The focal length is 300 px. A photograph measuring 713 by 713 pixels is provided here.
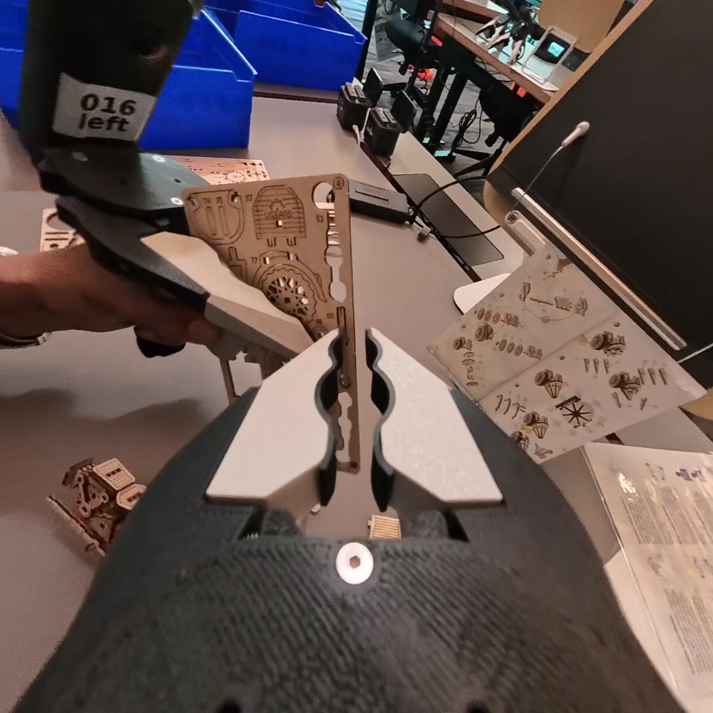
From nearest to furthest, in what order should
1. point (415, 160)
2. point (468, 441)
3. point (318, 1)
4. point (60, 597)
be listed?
1. point (468, 441)
2. point (60, 597)
3. point (415, 160)
4. point (318, 1)

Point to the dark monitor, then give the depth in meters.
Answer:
[636,200], 0.264 meters

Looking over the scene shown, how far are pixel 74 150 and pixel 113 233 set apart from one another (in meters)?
0.054

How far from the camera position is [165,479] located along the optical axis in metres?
0.067

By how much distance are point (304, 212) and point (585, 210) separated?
0.976ft

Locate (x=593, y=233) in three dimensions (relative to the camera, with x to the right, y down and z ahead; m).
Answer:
(0.225, -0.117, 0.285)

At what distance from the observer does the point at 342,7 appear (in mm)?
3878

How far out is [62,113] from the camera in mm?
133

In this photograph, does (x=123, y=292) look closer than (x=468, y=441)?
No

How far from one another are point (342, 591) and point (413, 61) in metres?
3.190

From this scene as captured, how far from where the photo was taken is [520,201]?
32.0cm

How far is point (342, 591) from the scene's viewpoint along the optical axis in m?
0.047

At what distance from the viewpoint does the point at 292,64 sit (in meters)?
0.642

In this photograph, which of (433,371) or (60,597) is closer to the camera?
(60,597)

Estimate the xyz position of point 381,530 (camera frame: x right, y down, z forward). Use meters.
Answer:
(0.022, 0.152, 0.261)

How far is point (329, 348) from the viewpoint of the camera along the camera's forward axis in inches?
4.50

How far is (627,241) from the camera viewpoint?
0.884 feet

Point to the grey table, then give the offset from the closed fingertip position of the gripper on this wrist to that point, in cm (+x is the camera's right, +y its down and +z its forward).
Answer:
[386, 239], offset (4.7, -17.3, 32.6)

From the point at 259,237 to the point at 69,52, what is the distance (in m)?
0.093
